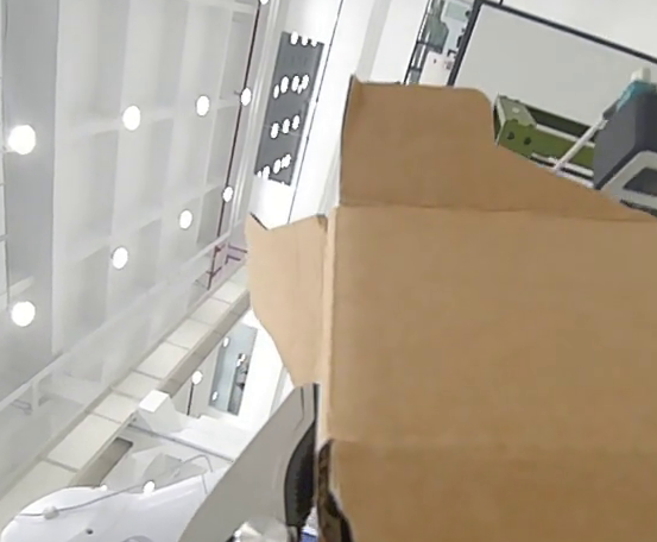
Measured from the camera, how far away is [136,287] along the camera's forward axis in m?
6.462

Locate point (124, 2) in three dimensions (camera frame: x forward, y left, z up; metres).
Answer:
(5.138, 1.720, 2.261)

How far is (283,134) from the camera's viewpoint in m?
6.907

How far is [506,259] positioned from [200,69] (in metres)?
6.755

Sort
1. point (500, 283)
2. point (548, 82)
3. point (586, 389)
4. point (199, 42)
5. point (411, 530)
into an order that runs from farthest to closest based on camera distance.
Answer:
point (199, 42), point (548, 82), point (500, 283), point (586, 389), point (411, 530)

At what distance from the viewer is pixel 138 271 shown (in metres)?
6.444

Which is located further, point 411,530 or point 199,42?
point 199,42

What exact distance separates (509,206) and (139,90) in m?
6.081

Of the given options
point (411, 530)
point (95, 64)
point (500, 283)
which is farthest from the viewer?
point (95, 64)

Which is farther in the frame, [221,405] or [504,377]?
[221,405]

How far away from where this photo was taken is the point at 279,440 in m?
0.105

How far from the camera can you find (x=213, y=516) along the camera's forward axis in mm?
88

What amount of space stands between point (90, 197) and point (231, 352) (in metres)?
2.157

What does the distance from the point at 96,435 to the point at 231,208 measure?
3166 mm

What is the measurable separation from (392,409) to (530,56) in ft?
5.128

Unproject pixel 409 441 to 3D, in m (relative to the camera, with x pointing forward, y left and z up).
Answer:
(0.068, -0.010, -0.021)

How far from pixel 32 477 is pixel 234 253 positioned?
3436mm

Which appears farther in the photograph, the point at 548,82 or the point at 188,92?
the point at 188,92

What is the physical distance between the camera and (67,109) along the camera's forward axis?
500.9cm

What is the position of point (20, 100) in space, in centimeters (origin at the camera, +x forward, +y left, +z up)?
(476.1, 244.8, 136.7)

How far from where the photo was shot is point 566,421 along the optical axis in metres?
0.073

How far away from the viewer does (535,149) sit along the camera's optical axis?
79.6 cm

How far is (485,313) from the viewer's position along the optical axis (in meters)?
0.097
